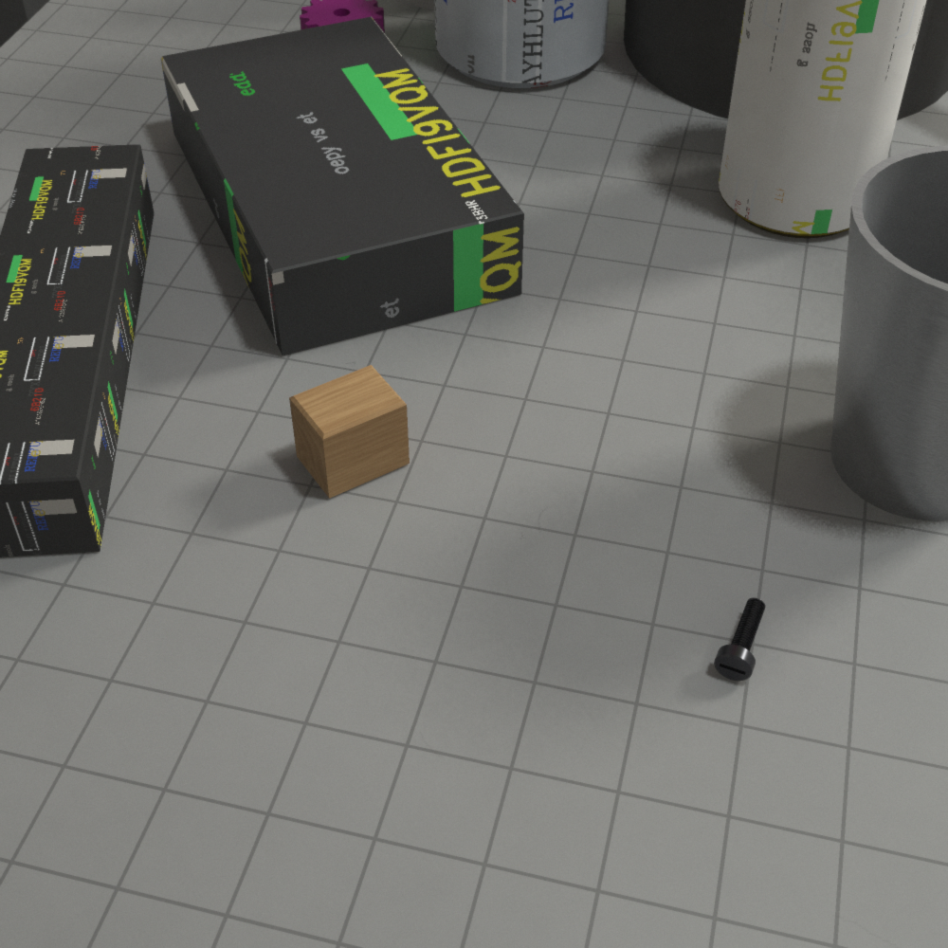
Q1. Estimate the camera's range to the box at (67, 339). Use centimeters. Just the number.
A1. 45.4

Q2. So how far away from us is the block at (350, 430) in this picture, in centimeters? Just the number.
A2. 43.3

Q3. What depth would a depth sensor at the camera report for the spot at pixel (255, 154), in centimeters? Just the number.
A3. 52.7

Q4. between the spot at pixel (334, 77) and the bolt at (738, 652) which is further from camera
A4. spot at pixel (334, 77)

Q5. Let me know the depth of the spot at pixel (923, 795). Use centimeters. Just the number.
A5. 36.9

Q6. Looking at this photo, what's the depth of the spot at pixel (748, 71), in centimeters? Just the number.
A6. 52.1

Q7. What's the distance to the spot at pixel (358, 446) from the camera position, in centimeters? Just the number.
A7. 44.0

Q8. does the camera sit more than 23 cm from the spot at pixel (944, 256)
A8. Yes

